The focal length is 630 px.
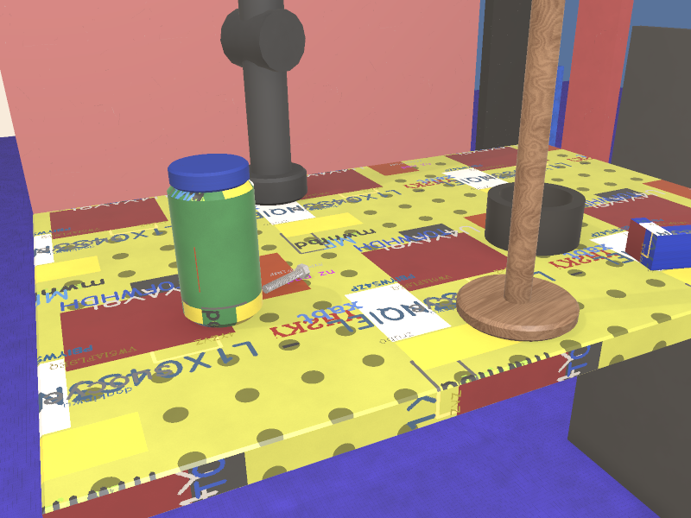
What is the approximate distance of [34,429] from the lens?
1525mm

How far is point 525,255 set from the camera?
1.648ft

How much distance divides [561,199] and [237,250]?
37.9 centimetres

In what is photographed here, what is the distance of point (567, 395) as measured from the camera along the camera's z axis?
1.61 metres

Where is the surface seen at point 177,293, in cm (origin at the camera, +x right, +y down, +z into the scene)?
(-15.4, 3.2, 57.8)

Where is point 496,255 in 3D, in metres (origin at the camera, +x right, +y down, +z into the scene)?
(0.154, -0.004, 0.647)

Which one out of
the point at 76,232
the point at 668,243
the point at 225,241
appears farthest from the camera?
the point at 76,232

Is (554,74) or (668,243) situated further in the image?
(668,243)

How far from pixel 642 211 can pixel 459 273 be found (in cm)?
29.6

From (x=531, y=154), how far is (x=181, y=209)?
265mm

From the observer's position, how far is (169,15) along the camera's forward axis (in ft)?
3.15

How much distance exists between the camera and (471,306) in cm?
51.9

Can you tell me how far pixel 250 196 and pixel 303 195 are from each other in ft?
1.07

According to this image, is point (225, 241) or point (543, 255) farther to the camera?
point (543, 255)

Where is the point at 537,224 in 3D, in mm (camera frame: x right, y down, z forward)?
(150, -27, 495)

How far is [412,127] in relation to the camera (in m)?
1.21

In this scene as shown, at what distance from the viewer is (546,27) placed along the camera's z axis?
434 mm

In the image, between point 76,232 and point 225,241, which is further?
point 76,232

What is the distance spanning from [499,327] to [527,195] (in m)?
0.10

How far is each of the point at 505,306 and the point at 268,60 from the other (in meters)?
0.41

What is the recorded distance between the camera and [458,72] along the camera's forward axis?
121.2 cm

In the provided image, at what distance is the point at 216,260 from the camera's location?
49.0 cm

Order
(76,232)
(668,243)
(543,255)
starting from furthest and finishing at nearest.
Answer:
(76,232), (543,255), (668,243)
